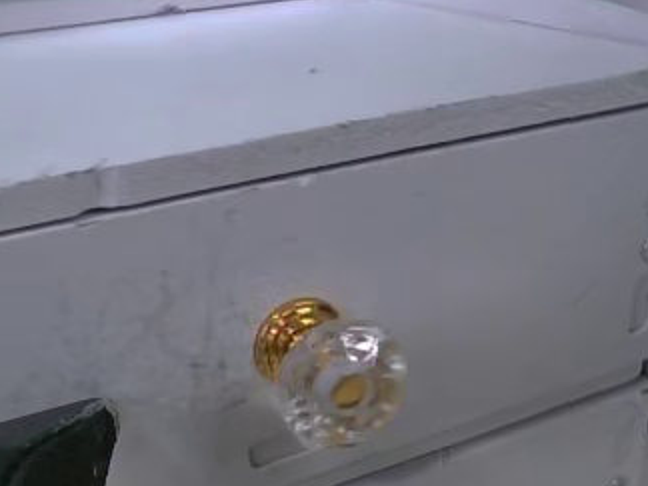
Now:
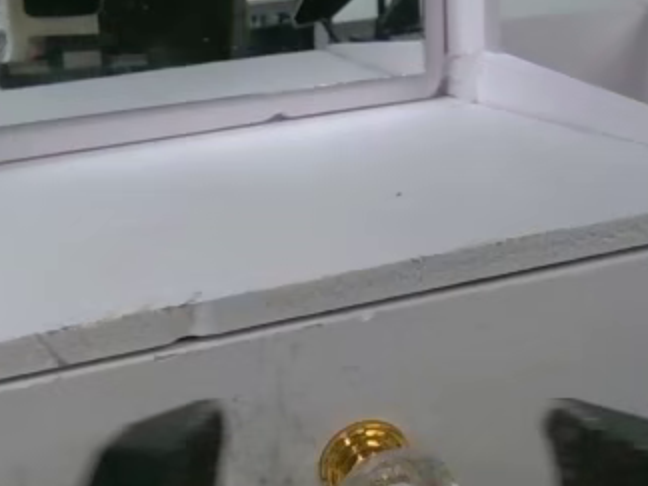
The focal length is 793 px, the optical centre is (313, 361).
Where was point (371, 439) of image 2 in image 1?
[306, 317]
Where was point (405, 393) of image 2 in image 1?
[335, 269]
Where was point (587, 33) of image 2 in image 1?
out of view
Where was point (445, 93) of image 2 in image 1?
out of view
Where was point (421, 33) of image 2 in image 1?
out of view
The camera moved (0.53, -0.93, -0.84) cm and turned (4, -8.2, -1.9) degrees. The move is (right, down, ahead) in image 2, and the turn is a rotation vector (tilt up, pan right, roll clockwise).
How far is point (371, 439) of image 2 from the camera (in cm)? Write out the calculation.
In image 1: (306, 317)
Lens distortion: small
Without the rotation = (306, 317) rotated by (-4, 8.2, 1.9) degrees = (421, 374)
Shift in y = 374 - 439 = -65 px
Pixels from centre = 374 - 361 = 13 px
Depth = (focal length * move down - pixels from centre * move ahead) / shift = (793 * (-0.93) - 13 * (-0.84)) / (-65) = (-737.49 - (-10.92)) / (-65) = -726.57 / (-65) = 11.2 cm
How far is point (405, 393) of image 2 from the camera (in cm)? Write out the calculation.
In image 1: (335, 269)
Lens distortion: small
Without the rotation = (335, 269) rotated by (-4, 8.2, 1.9) degrees = (452, 327)
Shift in y = 327 - 393 = -66 px
Pixels from centre = 327 - 361 = -34 px
Depth = (focal length * move down - pixels from centre * move ahead) / shift = (793 * (-0.93) - (-34) * (-0.84)) / (-66) = (-737.49 - 28.56) / (-66) = -766.05 / (-66) = 11.6 cm
